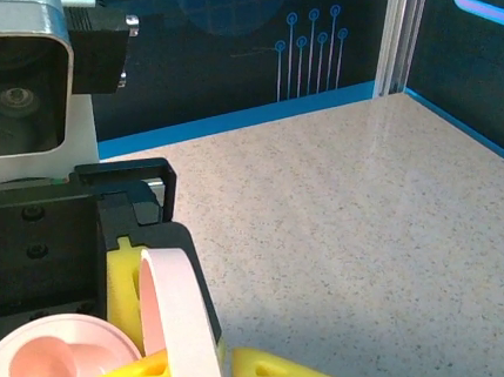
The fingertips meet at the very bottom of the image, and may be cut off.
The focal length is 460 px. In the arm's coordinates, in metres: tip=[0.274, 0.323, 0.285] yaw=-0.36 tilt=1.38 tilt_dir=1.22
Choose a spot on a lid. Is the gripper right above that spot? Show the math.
Lid: at (182, 325)
Where the gripper would land: (214, 371)
Error right in the picture ≈ -0.004 m
Error up in the picture ≈ -0.003 m
Picture right, in the arm's axes = (cos(yaw), sin(yaw)) = (cos(-0.36), sin(-0.36)) = (0.936, -0.352)
Picture up, in the arm's axes = (-sin(yaw), cos(yaw)) = (0.352, 0.936)
Move = error right × picture right + error up × picture up = -0.004 × (0.936, -0.352) + (-0.003) × (0.352, 0.936) = (-0.005, -0.001) m
Goal = tip + move = (0.274, 0.323) + (-0.005, -0.001) = (0.269, 0.322) m
Distance to move = √((-0.005)² + (-0.001)²) = 0.005 m
Lined up (within 0.02 m)? 0.005 < 0.02, so yes
